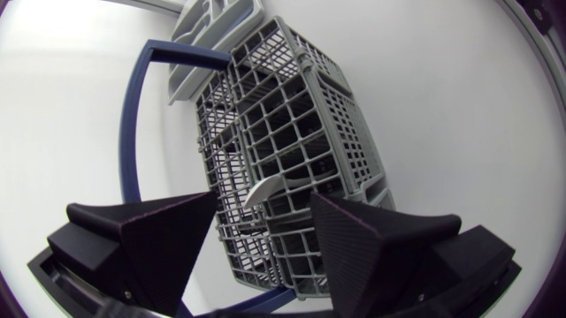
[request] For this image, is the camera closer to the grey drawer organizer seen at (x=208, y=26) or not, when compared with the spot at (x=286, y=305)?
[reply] No
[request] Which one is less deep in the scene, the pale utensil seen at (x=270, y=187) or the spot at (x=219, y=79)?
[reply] pale utensil seen at (x=270, y=187)
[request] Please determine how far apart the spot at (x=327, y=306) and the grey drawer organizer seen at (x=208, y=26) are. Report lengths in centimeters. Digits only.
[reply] 58
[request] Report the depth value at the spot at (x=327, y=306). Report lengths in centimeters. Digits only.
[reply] 22
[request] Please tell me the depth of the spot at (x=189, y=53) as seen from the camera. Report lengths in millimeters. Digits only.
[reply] 151
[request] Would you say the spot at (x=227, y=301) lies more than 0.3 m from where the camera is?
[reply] Yes
